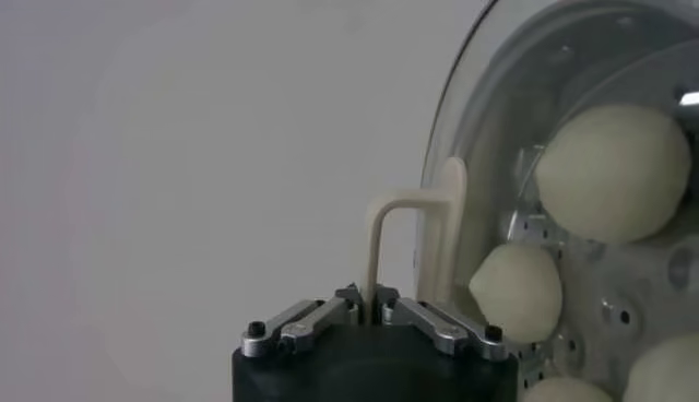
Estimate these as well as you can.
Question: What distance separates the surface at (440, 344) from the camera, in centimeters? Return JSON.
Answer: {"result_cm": 15.0}

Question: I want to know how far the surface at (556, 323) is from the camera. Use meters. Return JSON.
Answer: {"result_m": 0.248}

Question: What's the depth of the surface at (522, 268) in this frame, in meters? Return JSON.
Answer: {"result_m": 0.260}

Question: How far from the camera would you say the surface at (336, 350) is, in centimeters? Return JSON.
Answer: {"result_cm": 15.0}

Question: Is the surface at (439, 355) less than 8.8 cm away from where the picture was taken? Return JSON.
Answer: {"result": false}

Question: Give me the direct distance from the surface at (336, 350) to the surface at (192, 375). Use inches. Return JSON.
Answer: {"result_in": 19.9}

